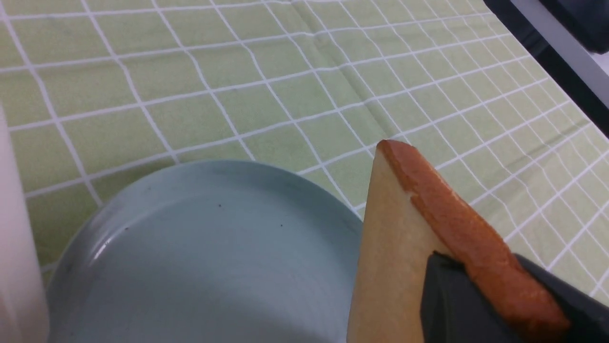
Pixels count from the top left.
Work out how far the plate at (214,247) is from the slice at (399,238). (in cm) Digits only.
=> 12.0
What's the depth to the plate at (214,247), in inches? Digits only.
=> 9.0
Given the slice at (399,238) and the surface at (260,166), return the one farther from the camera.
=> surface at (260,166)
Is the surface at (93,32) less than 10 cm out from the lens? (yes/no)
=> No.
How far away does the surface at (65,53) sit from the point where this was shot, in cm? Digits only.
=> 25.6
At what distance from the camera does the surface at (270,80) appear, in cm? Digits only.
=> 32.4
